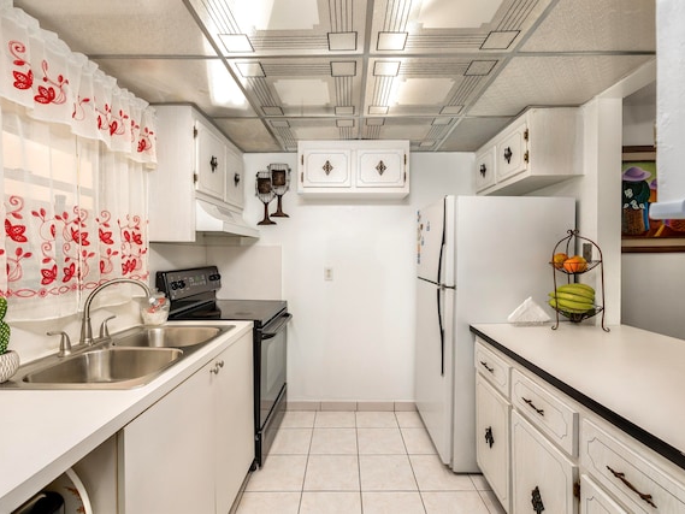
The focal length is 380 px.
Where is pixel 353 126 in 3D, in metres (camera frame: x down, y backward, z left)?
(-0.91, -2.62, -0.08)

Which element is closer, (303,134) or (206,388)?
(206,388)

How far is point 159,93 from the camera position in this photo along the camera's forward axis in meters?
2.04

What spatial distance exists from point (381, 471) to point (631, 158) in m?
2.62

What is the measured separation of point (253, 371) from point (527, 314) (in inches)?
63.5

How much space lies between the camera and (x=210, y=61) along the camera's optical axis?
5.62 feet

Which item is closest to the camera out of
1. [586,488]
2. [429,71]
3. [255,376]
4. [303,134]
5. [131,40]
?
[586,488]

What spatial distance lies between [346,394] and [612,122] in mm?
2667

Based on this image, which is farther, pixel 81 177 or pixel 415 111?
pixel 415 111

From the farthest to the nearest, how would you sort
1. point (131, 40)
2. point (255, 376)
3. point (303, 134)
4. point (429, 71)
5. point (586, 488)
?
1. point (303, 134)
2. point (255, 376)
3. point (429, 71)
4. point (131, 40)
5. point (586, 488)

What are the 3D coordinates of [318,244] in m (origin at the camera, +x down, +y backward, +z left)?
(-0.10, -3.20, 0.21)

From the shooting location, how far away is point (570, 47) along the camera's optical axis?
158 centimetres

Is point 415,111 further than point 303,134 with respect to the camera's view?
No

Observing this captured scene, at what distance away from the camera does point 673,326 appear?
2515 millimetres

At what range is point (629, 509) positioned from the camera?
0.99m

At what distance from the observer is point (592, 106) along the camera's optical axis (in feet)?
6.90

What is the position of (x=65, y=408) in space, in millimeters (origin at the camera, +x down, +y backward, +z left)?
(408, -1008, 744)

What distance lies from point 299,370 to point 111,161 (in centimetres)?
215

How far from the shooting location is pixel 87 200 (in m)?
1.64

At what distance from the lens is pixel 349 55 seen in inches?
65.7

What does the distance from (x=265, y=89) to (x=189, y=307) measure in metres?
1.46

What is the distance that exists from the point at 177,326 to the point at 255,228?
1.31m

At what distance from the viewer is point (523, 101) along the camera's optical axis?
215 cm
